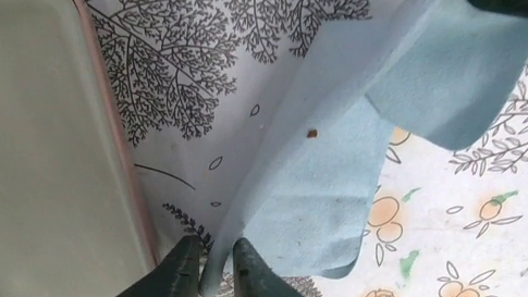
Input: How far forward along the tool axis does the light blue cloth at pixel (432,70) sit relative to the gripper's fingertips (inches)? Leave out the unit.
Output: 0.8
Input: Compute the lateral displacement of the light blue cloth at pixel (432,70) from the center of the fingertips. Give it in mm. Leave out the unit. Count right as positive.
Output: +60
